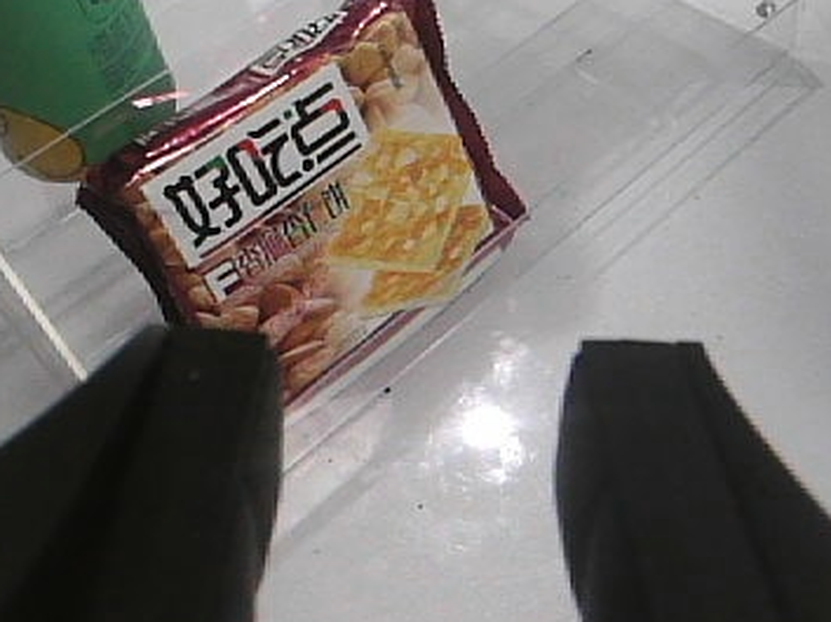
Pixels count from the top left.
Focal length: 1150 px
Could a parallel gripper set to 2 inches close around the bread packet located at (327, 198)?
no
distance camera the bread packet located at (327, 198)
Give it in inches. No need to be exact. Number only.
16
